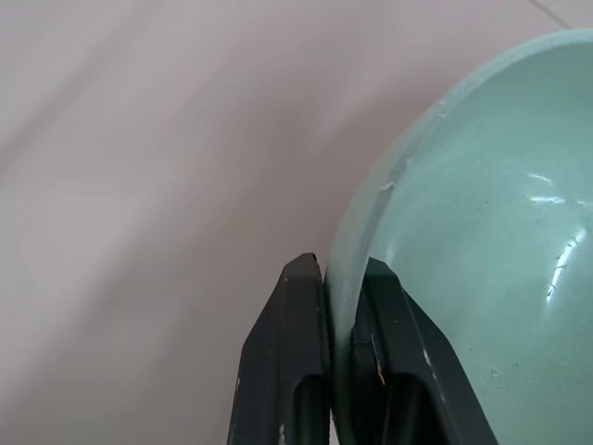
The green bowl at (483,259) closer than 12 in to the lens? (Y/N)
Y

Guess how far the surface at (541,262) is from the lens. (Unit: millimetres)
The camera is 125 mm from the surface at (541,262).

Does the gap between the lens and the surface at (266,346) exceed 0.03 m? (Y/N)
Y

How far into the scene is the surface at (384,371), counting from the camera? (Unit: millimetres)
Roughly 60 mm from the viewpoint.

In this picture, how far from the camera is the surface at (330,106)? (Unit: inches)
Roughly 6 in.

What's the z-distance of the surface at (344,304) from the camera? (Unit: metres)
0.07 m, roughly.

